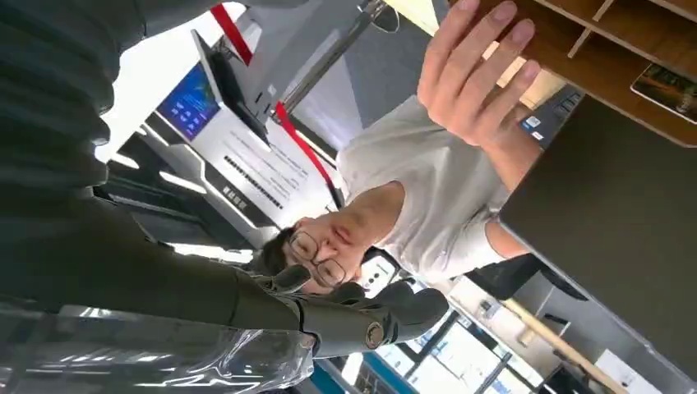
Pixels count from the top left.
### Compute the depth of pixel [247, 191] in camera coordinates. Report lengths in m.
7.181 metres

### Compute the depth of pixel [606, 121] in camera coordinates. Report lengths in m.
0.264 metres

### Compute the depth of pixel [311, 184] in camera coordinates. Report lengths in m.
7.390 metres

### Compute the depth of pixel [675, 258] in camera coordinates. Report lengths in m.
0.253 metres

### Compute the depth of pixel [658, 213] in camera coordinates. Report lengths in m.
0.263 metres

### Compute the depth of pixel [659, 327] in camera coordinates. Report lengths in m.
0.232 metres

